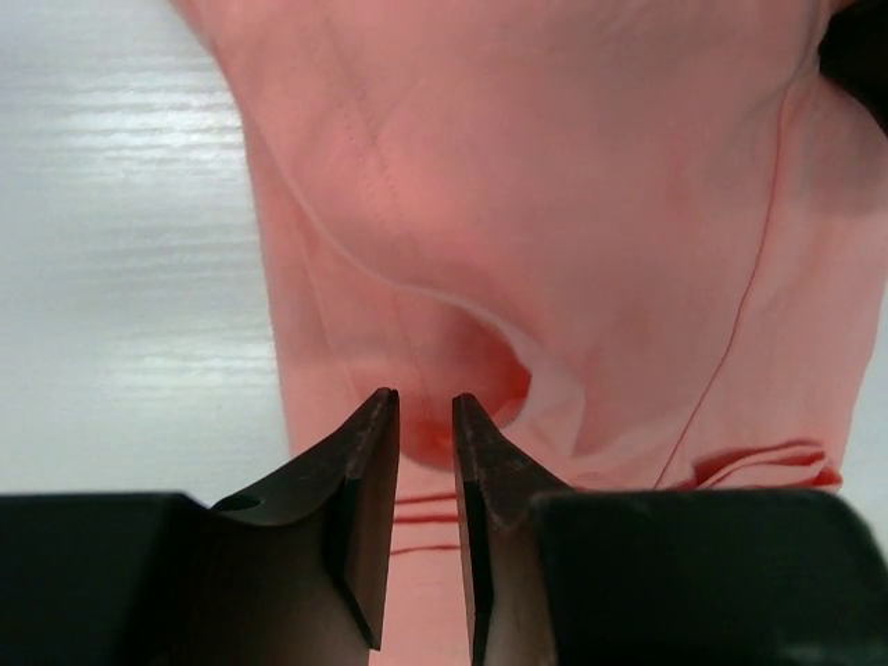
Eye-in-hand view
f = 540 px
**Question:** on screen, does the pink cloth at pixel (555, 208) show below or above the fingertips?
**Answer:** above

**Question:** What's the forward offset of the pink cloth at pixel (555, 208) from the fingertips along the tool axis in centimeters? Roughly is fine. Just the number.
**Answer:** 6

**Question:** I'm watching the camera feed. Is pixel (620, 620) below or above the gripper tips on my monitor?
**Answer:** below

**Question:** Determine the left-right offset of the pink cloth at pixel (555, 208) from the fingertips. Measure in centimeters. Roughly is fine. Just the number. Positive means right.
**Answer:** 4

